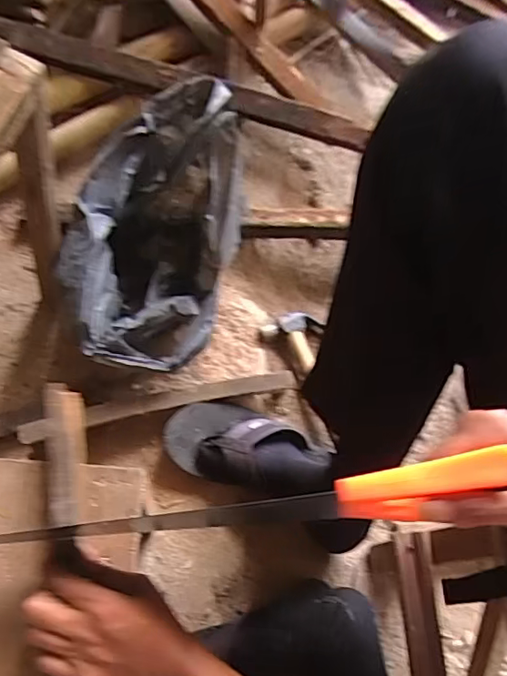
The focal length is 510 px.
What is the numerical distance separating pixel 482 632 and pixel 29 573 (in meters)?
0.510

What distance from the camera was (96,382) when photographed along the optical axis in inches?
27.20

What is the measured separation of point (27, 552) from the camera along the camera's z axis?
385mm

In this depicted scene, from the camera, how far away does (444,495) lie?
312mm

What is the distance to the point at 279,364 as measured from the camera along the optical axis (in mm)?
764

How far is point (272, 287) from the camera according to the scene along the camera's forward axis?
83.7cm

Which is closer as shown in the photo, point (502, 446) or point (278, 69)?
point (502, 446)

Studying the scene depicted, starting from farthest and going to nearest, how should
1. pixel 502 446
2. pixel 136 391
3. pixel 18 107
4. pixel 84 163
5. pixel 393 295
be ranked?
pixel 84 163 > pixel 136 391 > pixel 393 295 > pixel 18 107 > pixel 502 446

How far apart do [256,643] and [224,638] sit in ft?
0.120

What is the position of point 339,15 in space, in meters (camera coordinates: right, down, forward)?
(0.113, -0.460, 0.999)

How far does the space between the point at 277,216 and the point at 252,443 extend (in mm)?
346

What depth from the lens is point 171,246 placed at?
770mm

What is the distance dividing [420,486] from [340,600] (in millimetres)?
324

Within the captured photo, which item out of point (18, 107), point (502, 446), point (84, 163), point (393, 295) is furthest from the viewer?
point (84, 163)

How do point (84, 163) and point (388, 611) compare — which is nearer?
point (388, 611)

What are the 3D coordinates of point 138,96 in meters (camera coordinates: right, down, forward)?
(-0.180, -0.330, 0.870)

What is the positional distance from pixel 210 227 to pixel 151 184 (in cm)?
9.1

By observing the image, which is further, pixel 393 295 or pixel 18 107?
pixel 393 295

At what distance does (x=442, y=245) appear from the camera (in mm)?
555

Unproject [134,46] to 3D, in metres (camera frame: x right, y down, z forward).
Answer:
(-0.194, -0.413, 0.918)

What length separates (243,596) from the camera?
2.000 feet

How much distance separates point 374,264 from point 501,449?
28.7 cm

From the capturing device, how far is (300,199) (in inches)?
35.79
